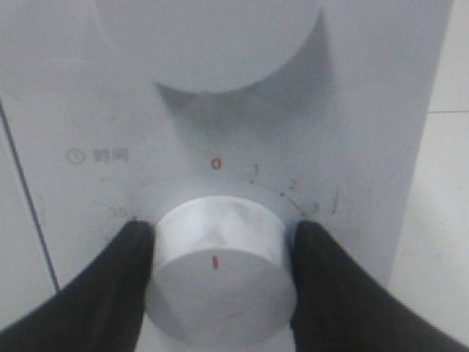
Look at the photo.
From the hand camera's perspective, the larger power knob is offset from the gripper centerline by 0.065 metres up.
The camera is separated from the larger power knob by 0.076 metres.
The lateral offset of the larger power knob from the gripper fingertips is 0.003 metres left.
